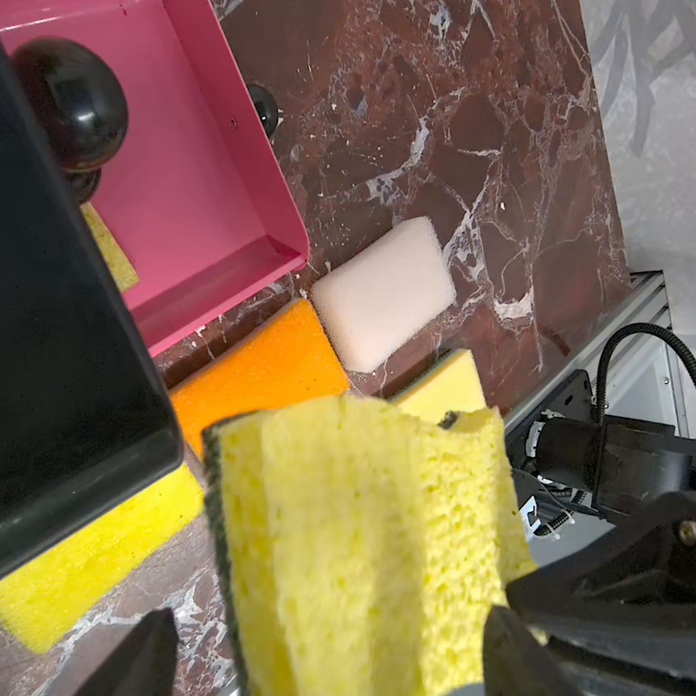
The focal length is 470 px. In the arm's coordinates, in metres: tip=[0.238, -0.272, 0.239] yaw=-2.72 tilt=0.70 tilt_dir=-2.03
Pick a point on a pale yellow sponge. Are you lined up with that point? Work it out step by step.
Pale yellow sponge: at (365, 520)
Going straight down, the gripper lands at: (327, 632)
Error right in the picture: about 0.005 m
Error up in the picture: about 0.022 m
Picture right, in the arm's axes = (cos(yaw), sin(yaw)) = (cos(-2.72), sin(-2.72)) = (-0.912, -0.409)
Picture up, in the arm's axes = (-sin(yaw), cos(yaw)) = (0.409, -0.912)
Move = error right * picture right + error up * picture up = 0.005 * (-0.912, -0.409) + 0.022 * (0.409, -0.912) = (0.004, -0.022) m
Goal = tip + move = (0.238, -0.272) + (0.004, -0.022) = (0.242, -0.294) m
Length of the move = sqrt(0.004^2 + (-0.022)^2) = 0.022 m
Lined up (within 0.02 m)? 0.022 >= 0.02, so no
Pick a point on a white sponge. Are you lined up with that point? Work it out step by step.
White sponge: at (388, 293)
Going straight down, the gripper lands at: (327, 632)
Error right in the picture: about 0.182 m
Error up in the picture: about 0.089 m
Picture right, in the arm's axes = (cos(yaw), sin(yaw)) = (cos(-2.72), sin(-2.72)) = (-0.912, -0.409)
Picture up, in the arm's axes = (-sin(yaw), cos(yaw)) = (0.409, -0.912)
Move = error right * picture right + error up * picture up = 0.182 * (-0.912, -0.409) + 0.089 * (0.409, -0.912) = (-0.130, -0.156) m
Goal = tip + move = (0.238, -0.272) + (-0.130, -0.156) = (0.108, -0.428) m
Length of the move = sqrt((-0.130)^2 + (-0.156)^2) = 0.203 m
Lined up (within 0.02 m)? 0.203 >= 0.02, so no
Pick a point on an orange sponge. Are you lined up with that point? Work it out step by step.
Orange sponge: at (281, 369)
Going straight down, the gripper lands at: (327, 632)
Error right in the picture: about 0.097 m, after correcting for the viewing angle (in raw pixels, the point is left of the landing spot)
Error up in the picture: about 0.038 m
Picture right, in the arm's axes = (cos(yaw), sin(yaw)) = (cos(-2.72), sin(-2.72)) = (-0.912, -0.409)
Picture up, in the arm's axes = (-sin(yaw), cos(yaw)) = (0.409, -0.912)
Move = error right * picture right + error up * picture up = 0.097 * (-0.912, -0.409) + 0.038 * (0.409, -0.912) = (-0.073, -0.074) m
Goal = tip + move = (0.238, -0.272) + (-0.073, -0.074) = (0.165, -0.346) m
Length of the move = sqrt((-0.073)^2 + (-0.074)^2) = 0.104 m
Lined up (within 0.02 m)? 0.104 >= 0.02, so no
